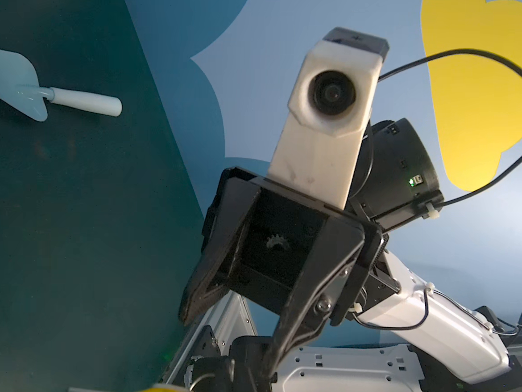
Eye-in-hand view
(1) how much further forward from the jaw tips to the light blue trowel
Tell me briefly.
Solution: 27.7 centimetres or so.
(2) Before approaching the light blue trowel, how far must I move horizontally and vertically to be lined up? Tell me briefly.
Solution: The move is 22.9 centimetres left and 6.8 centimetres up.
